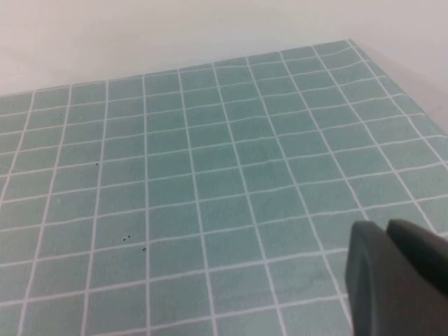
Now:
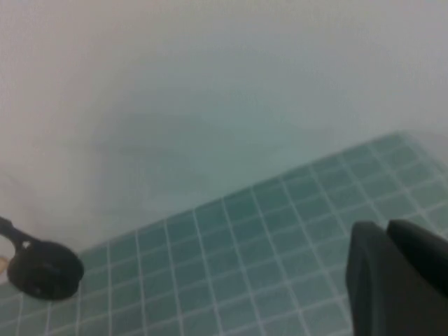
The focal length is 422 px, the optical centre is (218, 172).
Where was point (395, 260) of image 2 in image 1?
on the gripper
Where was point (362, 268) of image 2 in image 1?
on the gripper
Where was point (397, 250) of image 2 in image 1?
on the gripper
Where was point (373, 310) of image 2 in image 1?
on the gripper
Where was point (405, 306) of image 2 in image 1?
on the gripper
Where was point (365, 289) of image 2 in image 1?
on the gripper
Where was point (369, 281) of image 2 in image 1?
on the gripper
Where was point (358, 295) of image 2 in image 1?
on the gripper
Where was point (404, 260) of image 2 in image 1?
on the gripper
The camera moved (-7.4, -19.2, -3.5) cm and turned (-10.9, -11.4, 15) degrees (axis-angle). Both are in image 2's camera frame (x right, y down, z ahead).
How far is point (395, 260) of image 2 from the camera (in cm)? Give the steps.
Match in image 1: it moves with the camera, so can't triangulate
Depth: about 8.9 cm
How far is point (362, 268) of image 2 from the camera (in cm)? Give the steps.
Match in image 1: it moves with the camera, so can't triangulate
Depth: about 8.8 cm
